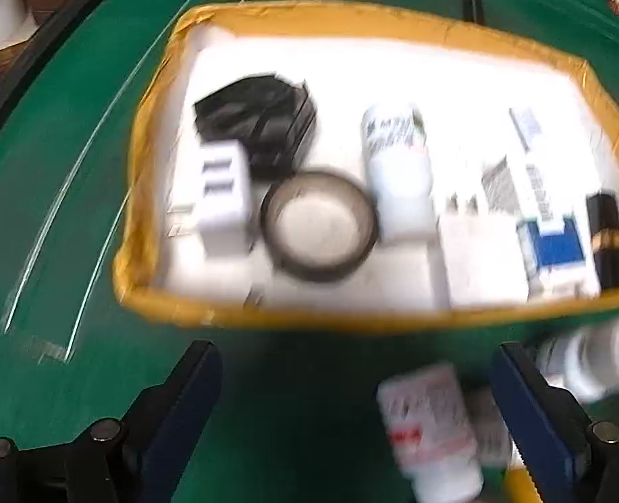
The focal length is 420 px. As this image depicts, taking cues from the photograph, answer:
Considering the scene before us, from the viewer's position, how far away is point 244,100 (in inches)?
8.09

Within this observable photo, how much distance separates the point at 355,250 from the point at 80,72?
0.784 feet

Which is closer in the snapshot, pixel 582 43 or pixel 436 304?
pixel 436 304

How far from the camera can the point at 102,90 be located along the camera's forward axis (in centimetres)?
24.6

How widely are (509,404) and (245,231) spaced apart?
12.4cm

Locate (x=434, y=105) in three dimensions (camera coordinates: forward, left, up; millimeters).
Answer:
(251, -81, 96)

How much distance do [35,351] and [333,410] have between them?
6.22 inches

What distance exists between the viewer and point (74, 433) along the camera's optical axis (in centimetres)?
16.8

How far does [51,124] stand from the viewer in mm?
233

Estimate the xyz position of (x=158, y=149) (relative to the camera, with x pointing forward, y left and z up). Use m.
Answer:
(0.202, 0.080, 0.052)

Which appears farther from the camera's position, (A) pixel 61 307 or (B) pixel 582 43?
(B) pixel 582 43

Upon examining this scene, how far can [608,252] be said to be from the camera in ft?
0.686

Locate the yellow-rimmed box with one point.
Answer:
(389,312)

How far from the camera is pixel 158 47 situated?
0.265 m

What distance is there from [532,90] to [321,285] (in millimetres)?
218

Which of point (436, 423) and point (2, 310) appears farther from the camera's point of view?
point (2, 310)

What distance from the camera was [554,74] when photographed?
25.3cm

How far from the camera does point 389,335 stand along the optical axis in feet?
0.661
